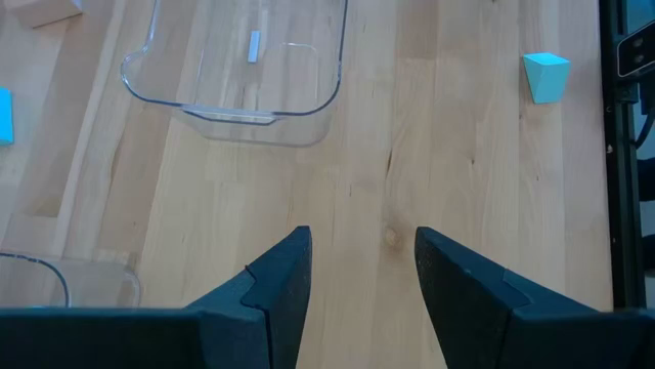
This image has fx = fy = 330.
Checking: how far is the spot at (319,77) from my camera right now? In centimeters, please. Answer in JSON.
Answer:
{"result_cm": 37.2}
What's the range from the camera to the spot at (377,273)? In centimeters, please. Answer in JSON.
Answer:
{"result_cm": 32.9}
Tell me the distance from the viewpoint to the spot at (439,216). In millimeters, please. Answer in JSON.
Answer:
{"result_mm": 342}
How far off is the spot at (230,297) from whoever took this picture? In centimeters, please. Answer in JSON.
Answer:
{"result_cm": 6.2}
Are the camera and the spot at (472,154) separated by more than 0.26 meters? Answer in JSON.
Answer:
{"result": true}
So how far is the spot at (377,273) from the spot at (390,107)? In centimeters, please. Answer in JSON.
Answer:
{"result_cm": 17.9}
